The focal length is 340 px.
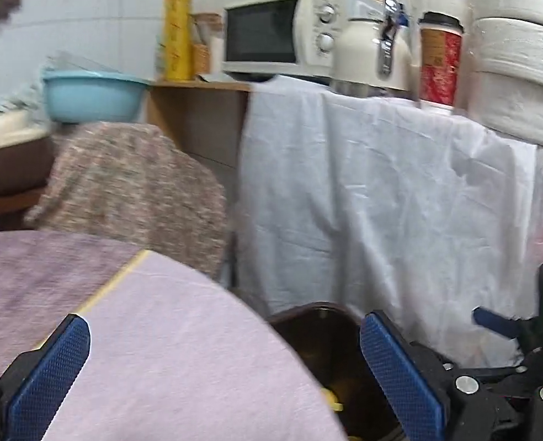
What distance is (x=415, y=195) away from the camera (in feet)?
1.759

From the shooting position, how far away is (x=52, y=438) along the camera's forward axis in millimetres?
181

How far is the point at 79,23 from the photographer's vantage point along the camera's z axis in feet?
2.993

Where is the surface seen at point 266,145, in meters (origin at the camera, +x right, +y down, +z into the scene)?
(-0.010, -0.171, 0.763)

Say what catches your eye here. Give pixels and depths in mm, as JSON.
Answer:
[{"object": "patterned cloth", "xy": [136, 180], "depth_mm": 824}, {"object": "kettle", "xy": [368, 53], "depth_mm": 570}, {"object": "microwave", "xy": [280, 31], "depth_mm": 792}, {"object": "white cloth", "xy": [390, 191], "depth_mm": 569}, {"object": "red cup", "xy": [440, 58], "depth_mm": 482}, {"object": "bin", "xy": [326, 362], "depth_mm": 653}]

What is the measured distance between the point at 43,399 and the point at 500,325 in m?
0.347

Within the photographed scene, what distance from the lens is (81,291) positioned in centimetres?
35.2

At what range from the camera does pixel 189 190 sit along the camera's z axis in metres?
0.980

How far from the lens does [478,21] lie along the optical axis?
1.335 ft

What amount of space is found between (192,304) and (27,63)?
1076 mm

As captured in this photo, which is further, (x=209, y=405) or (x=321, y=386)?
(x=321, y=386)

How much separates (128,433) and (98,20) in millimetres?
1280

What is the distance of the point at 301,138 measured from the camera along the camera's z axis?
0.698m

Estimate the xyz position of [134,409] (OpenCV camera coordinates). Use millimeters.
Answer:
(-107, 156, 228)

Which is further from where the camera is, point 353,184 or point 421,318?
point 353,184

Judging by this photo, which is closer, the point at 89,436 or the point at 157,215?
the point at 89,436

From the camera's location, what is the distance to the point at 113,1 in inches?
38.00

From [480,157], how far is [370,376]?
41.6 cm
